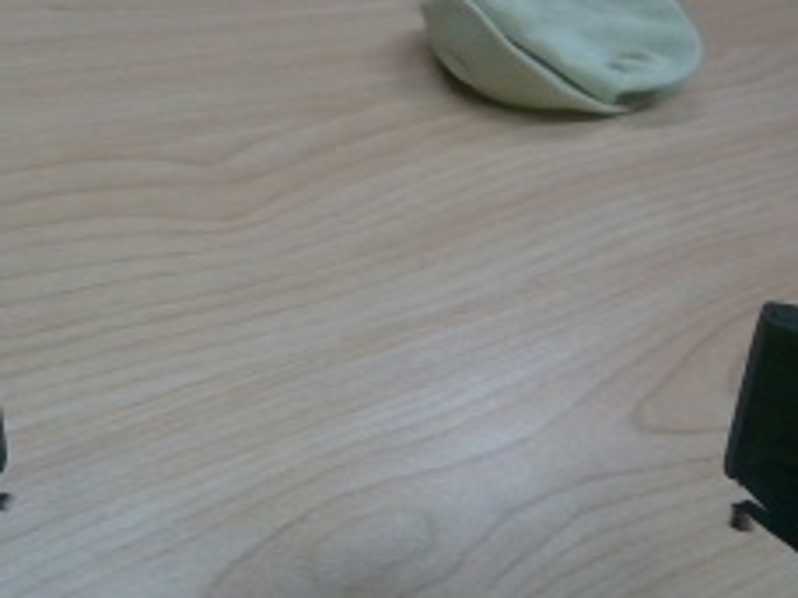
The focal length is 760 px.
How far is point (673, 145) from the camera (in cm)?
24.6
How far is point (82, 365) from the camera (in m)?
0.160
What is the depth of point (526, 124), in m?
0.246
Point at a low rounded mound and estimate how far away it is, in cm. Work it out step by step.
Pixel: (565, 26)
Endpoints: (425, 29), (694, 29)
Apparent size = 694 - 425 = 269 px
Actual size ≈ 9.5 cm
Distance from the camera = focal length * actual size / apparent size = 760 * 9.5 / 269 = 26.8 cm
